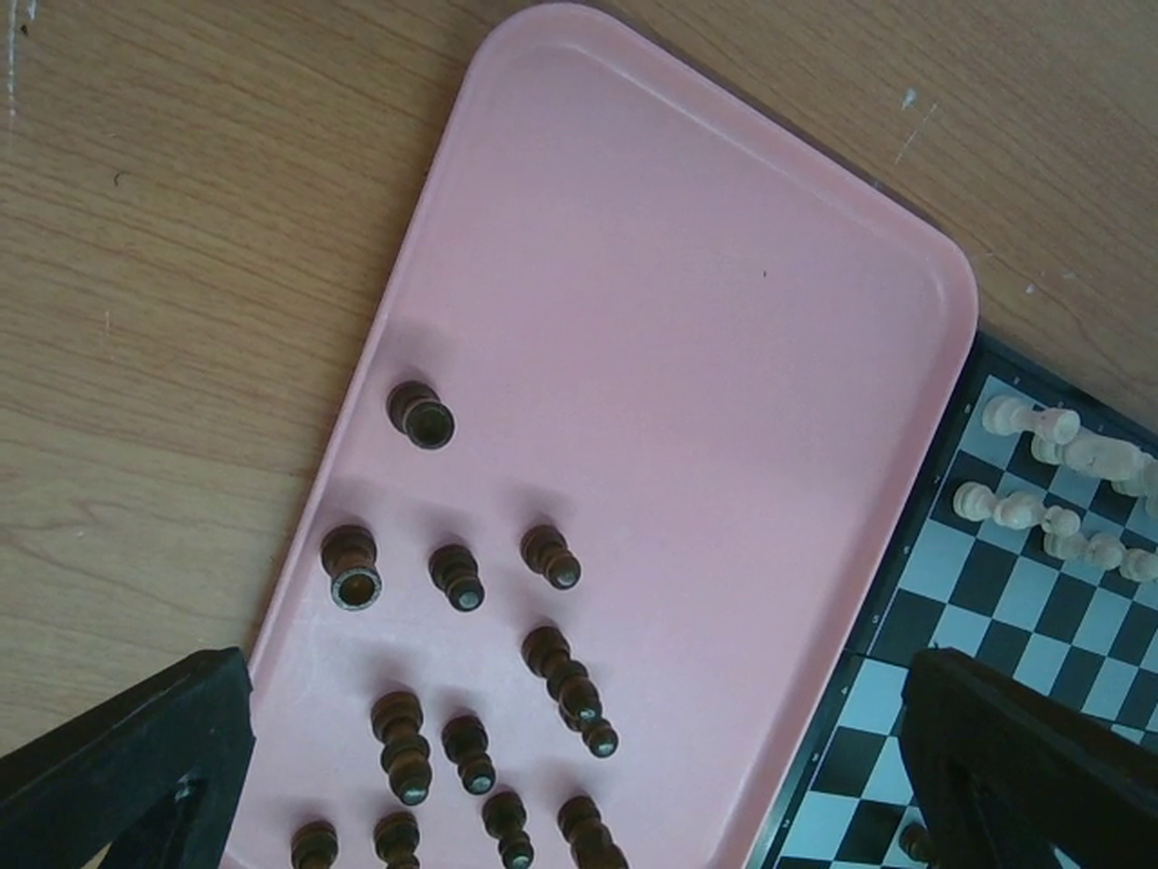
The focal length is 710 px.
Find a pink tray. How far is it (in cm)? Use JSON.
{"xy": [693, 344], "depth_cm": 25.3}
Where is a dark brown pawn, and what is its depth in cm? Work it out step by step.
Pixel: (395, 716)
Edges: (382, 753), (428, 743)
Apparent span = √((428 - 382)² + (753 - 743)²) = 47 px
Physical span ≈ 1.4 cm
Distance from the camera = focal length · physical span / apparent span = 710 · 1.4 / 47 = 21.1 cm
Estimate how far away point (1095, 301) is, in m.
0.326
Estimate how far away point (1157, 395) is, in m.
0.355
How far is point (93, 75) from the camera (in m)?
0.179
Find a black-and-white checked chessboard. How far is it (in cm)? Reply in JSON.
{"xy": [979, 589], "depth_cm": 31.5}
